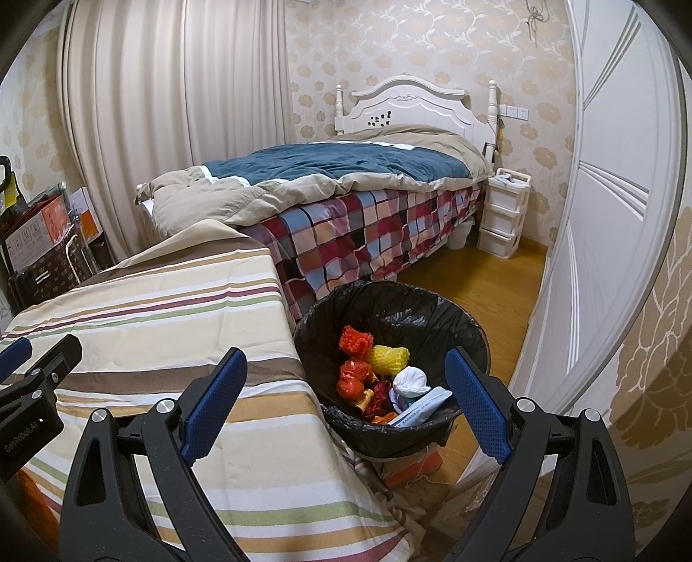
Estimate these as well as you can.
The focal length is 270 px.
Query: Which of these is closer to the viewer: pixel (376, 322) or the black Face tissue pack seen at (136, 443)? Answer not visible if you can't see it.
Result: not visible
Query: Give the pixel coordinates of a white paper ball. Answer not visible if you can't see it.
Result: (411, 381)
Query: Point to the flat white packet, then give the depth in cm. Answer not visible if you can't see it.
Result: (426, 404), 31.5 cm
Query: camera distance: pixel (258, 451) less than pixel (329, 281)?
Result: yes
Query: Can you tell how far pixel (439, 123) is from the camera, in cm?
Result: 176.7 cm
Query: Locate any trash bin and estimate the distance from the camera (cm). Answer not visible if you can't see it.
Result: (392, 303), 45.4 cm
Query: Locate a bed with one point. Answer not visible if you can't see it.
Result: (346, 190)
